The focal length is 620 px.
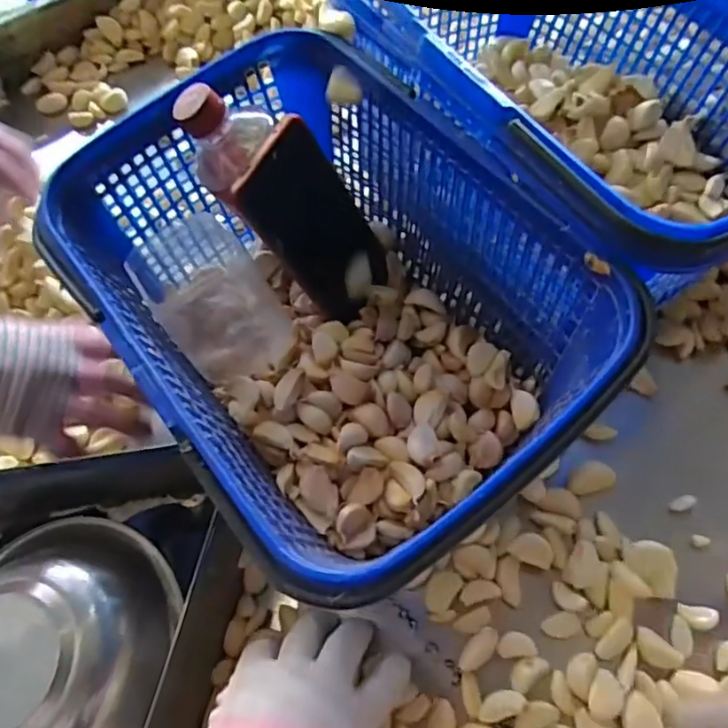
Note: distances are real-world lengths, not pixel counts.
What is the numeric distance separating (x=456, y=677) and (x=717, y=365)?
13.12 inches

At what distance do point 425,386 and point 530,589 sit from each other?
0.521 ft

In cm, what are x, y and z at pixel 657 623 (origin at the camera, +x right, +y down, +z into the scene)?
(19.4, 17.1, 41.1)

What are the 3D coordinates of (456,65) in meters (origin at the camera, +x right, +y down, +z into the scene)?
(0.054, -0.174, 0.362)

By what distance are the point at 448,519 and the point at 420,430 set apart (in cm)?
14.9

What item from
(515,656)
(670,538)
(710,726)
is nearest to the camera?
(710,726)

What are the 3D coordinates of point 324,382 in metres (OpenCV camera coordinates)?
(-0.028, 0.013, 0.445)

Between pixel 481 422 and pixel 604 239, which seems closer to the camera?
pixel 604 239

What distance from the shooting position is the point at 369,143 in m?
0.452

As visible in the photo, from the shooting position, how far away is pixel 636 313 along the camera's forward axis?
0.312 metres

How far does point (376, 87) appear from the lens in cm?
40.4

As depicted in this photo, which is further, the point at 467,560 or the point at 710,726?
the point at 467,560

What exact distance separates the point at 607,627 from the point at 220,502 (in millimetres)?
274

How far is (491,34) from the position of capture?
22.19 inches

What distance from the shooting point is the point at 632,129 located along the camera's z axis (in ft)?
1.600

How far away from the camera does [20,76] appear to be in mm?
710

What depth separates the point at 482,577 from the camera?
42.3 centimetres

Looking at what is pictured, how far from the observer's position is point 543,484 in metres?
0.447

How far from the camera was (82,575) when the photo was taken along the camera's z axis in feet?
1.401

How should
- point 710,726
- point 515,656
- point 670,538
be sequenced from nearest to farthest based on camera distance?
point 710,726 < point 515,656 < point 670,538

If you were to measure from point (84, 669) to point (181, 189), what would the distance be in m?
0.329

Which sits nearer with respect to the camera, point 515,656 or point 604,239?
point 604,239

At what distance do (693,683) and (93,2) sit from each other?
2.847ft
